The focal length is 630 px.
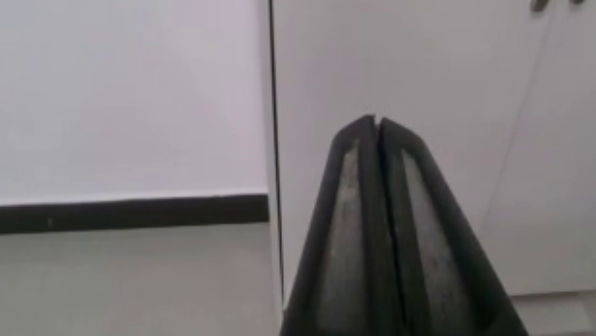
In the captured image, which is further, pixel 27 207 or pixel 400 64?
pixel 27 207

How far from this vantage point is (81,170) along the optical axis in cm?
118.3

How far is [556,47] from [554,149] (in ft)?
0.53

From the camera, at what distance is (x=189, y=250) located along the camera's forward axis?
1.25 meters

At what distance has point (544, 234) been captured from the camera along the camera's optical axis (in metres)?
0.90

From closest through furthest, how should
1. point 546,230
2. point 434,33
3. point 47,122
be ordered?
point 434,33, point 546,230, point 47,122

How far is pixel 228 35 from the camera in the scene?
98.8 centimetres

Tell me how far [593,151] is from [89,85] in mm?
768

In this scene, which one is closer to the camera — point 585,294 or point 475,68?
point 475,68

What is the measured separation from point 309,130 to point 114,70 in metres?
0.46

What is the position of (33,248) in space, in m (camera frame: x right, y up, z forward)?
(-0.516, -0.156, 1.257)

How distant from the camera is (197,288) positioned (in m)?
1.20

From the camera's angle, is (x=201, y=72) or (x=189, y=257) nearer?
(x=201, y=72)

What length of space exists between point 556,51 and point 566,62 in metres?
0.02

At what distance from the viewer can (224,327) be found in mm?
1150

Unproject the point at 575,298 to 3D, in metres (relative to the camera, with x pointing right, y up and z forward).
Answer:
(0.518, -0.242, 1.154)

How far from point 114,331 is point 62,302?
0.394 feet

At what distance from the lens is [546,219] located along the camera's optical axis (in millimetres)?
870

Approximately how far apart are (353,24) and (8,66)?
0.65m

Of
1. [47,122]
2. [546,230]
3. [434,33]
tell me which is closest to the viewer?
[434,33]

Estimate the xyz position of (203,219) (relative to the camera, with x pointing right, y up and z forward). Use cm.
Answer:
(-18.8, -10.1, 127.5)

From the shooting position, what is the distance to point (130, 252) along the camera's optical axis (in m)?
1.25

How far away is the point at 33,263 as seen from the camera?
1.24 metres
